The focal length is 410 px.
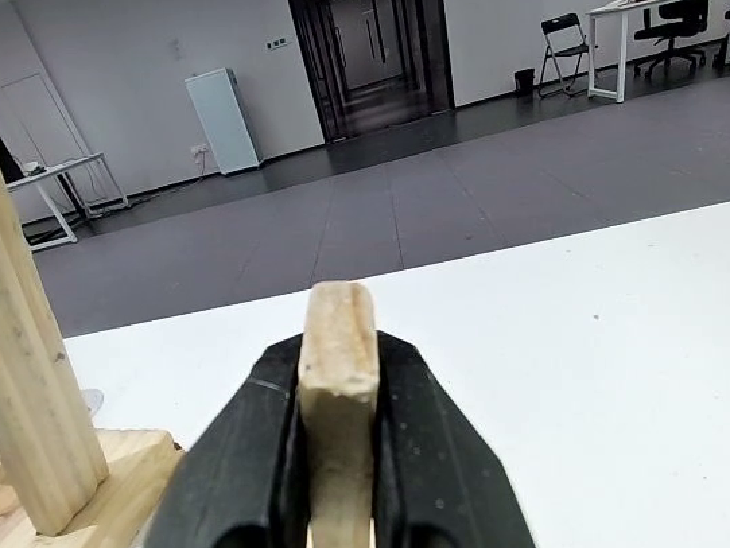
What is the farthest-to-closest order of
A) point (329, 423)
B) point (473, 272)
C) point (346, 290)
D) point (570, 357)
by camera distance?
point (473, 272) → point (570, 357) → point (346, 290) → point (329, 423)

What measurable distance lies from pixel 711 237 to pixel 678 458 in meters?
0.226

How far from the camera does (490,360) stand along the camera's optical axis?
0.850 ft

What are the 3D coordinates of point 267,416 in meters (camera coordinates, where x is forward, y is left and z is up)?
(0.061, 0.015, -0.022)

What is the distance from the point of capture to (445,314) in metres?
0.316

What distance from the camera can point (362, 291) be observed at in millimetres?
87

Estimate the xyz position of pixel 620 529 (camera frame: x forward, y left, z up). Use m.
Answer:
(0.155, -0.100, -0.100)

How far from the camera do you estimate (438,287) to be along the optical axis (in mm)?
357

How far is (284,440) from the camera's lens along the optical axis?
0.058 metres

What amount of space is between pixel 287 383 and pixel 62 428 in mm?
169

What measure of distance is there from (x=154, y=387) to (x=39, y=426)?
16.3cm

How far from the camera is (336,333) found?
74 mm

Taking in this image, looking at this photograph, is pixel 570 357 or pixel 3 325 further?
pixel 570 357

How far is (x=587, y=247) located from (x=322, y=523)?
0.353 meters

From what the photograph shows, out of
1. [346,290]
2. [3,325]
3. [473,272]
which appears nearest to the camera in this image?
[346,290]

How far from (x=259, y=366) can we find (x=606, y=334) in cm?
25.0

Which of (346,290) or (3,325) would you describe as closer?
(346,290)

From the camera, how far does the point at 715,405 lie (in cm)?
19.7

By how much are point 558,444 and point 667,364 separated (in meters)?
0.084

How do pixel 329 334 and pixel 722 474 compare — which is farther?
pixel 722 474

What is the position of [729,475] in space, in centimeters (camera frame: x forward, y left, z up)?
(16.6, -15.0, -8.3)

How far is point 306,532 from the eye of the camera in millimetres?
65

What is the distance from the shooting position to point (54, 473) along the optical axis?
0.166 m
